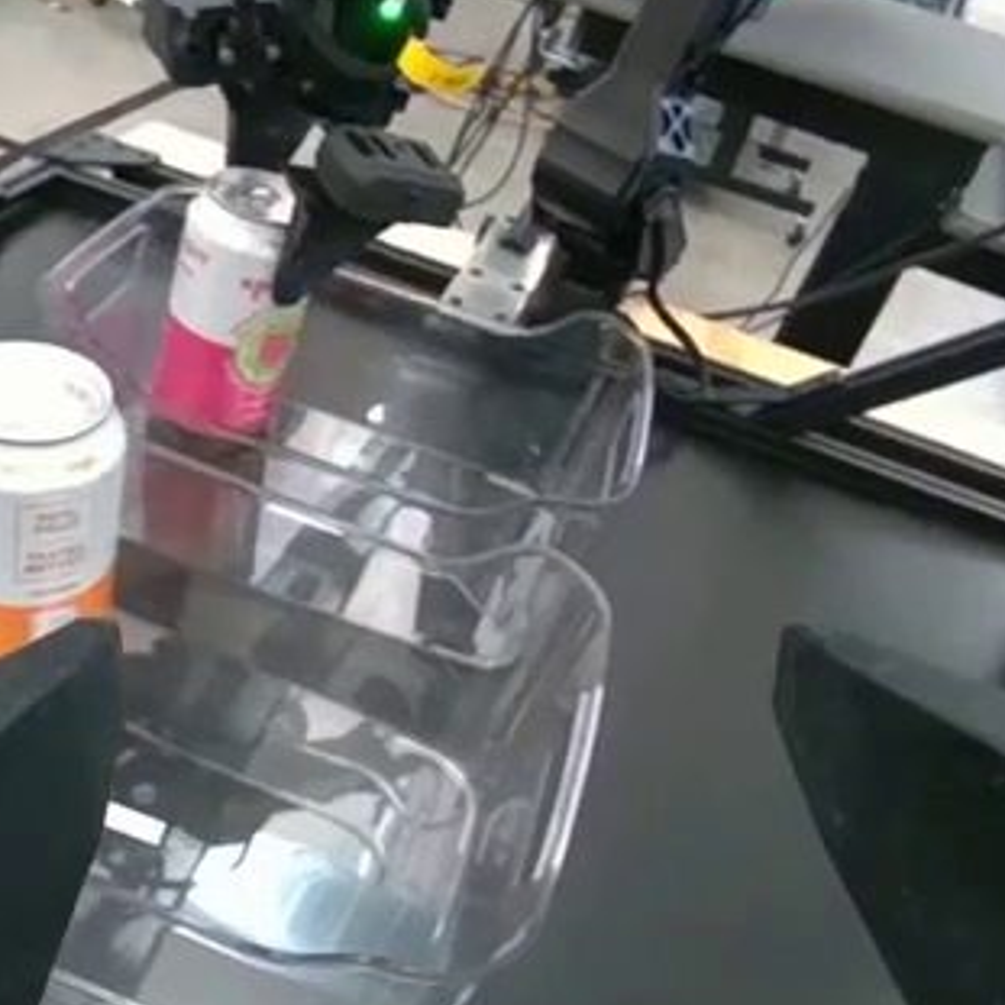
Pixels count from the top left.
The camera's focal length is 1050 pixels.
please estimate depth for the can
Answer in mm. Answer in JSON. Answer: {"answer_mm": 491}
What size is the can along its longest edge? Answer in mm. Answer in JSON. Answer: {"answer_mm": 132}
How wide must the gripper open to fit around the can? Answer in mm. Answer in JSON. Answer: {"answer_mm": 64}
